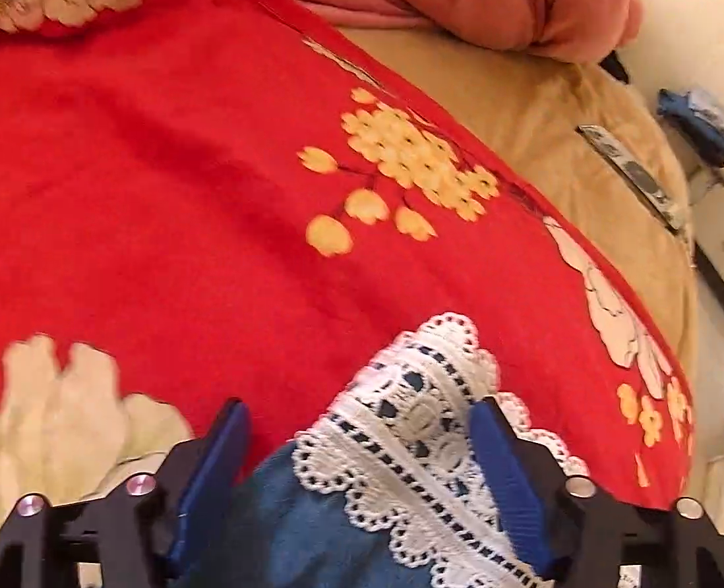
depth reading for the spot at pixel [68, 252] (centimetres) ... 12.0
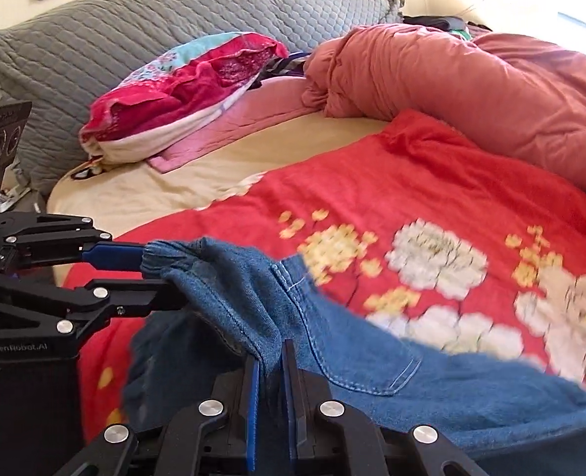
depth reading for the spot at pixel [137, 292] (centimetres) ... 13.4
